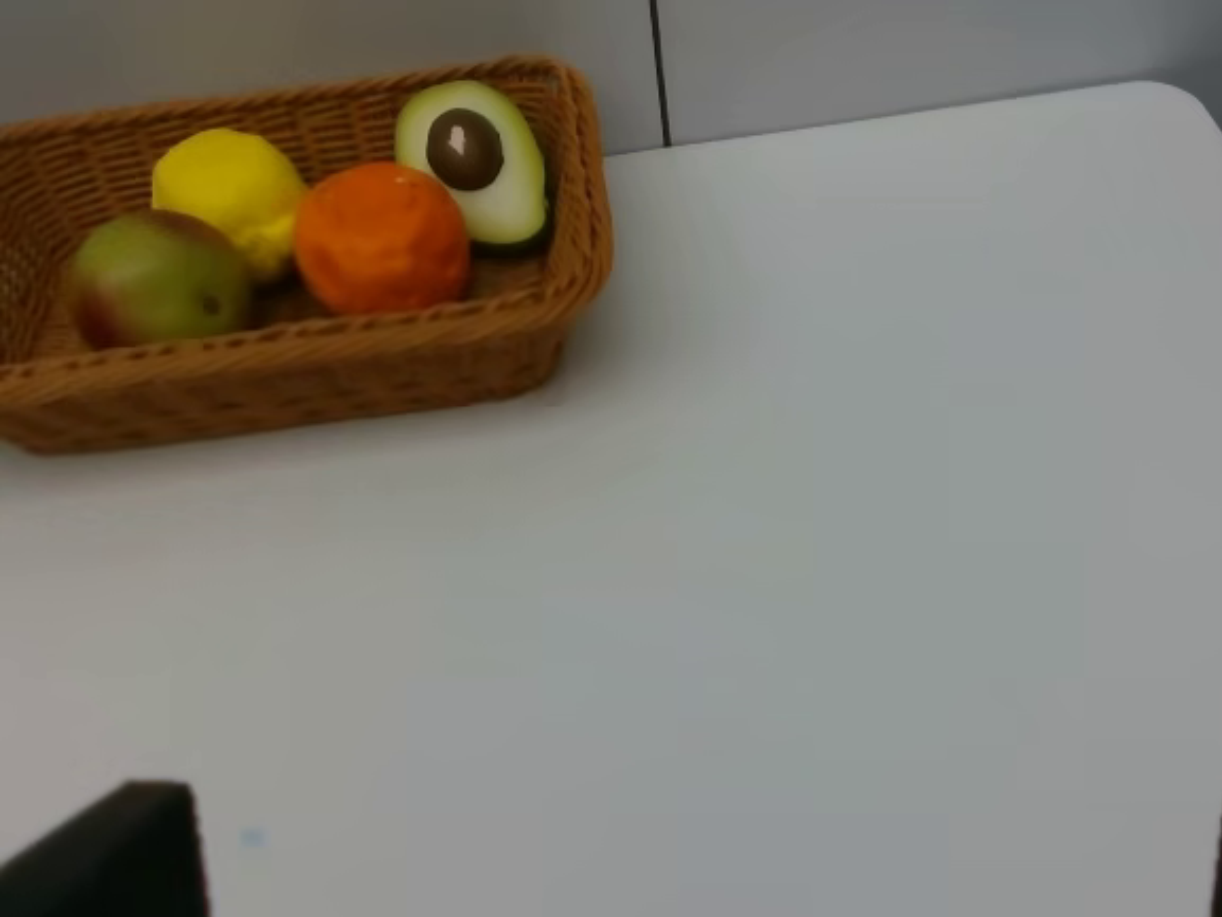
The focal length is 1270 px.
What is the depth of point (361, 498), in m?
0.521
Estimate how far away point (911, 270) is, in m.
0.586
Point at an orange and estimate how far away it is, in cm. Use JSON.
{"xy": [384, 244], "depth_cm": 51.6}
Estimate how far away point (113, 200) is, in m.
0.620
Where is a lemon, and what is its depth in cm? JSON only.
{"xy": [223, 178], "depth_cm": 53.4}
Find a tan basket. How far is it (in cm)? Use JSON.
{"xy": [73, 170], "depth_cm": 61.0}
